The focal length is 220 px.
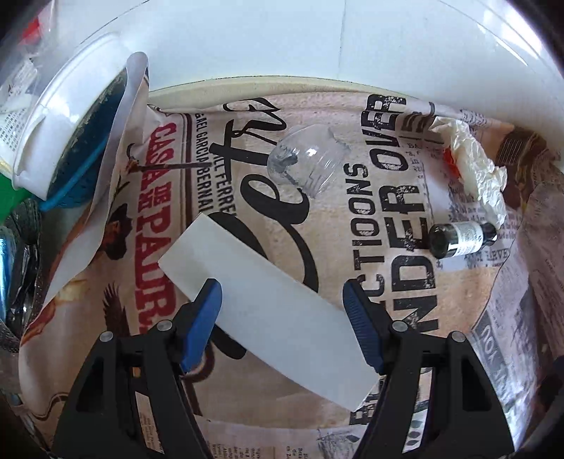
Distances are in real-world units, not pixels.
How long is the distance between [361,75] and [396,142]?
0.248 ft

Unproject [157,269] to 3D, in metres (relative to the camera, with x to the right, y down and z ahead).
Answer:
(-0.091, 0.030, 0.138)

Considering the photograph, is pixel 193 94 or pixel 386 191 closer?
pixel 386 191

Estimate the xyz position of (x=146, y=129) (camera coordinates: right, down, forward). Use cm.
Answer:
(-15.3, -11.1, 19.0)

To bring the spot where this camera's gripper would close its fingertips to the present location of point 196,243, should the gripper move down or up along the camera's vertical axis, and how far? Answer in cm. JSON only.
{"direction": "up", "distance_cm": 2.6}

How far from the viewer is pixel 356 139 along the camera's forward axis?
0.185 meters

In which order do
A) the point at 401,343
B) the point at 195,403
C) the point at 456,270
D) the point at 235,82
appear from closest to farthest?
the point at 401,343 → the point at 195,403 → the point at 456,270 → the point at 235,82

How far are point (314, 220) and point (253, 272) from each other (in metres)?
0.059

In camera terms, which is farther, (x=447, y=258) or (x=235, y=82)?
(x=235, y=82)

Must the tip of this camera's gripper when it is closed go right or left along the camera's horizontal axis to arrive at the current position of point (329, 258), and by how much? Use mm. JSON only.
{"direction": "right", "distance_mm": 31}

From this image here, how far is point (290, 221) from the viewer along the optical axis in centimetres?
15.2

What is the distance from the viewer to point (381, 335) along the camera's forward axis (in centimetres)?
6.8

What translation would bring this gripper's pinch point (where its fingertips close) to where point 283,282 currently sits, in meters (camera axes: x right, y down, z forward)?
(0.001, -0.006, -0.015)

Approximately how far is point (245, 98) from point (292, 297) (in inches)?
7.12

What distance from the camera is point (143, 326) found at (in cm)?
12.0

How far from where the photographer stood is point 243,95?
180 mm

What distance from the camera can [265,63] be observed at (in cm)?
15.9

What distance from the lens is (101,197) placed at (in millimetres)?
108

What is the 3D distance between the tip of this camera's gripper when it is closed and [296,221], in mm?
46

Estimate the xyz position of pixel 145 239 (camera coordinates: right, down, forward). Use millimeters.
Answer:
(-109, 9, 149)

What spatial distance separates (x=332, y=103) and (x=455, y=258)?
0.171m

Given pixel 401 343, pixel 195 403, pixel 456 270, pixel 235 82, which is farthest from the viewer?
pixel 235 82

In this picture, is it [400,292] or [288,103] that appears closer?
[400,292]

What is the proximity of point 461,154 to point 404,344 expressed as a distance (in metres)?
0.177

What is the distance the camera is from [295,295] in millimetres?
112

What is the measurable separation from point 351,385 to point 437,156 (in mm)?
220

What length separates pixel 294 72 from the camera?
0.548 feet
